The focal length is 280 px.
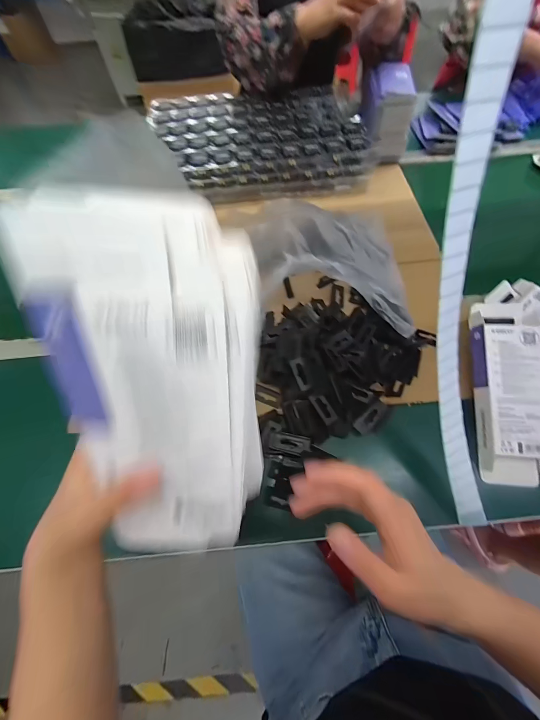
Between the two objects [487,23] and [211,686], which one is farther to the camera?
[211,686]

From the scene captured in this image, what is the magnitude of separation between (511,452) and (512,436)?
0.020 meters

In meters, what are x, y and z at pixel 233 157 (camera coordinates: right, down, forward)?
(-0.075, -0.413, 0.573)

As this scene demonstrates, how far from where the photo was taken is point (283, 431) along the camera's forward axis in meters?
0.395

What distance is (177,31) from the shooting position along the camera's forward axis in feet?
4.937

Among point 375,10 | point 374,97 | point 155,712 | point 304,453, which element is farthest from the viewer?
point 155,712

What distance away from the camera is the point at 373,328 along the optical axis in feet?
1.417

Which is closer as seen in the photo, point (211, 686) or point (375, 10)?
point (375, 10)

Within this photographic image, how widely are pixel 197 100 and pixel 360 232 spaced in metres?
0.609

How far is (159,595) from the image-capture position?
93.8cm

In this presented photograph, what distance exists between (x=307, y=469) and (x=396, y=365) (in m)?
0.267

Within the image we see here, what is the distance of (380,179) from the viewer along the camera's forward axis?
59.1 cm

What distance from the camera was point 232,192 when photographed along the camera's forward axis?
60.8 centimetres

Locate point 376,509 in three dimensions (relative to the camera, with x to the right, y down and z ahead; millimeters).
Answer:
(76, 107, 202)

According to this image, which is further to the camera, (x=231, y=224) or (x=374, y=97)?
(x=374, y=97)

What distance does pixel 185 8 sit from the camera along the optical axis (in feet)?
5.795

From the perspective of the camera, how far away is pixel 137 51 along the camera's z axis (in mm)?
1617

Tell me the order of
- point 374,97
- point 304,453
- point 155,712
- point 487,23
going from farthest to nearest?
point 155,712 > point 374,97 > point 304,453 > point 487,23

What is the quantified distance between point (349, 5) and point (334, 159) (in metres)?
0.224

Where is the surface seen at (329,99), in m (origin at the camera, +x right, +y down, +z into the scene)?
(0.150, -0.659, 0.710)

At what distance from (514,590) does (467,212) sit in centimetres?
126.0

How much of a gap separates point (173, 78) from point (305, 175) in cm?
184.3

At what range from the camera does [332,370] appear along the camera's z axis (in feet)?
1.293
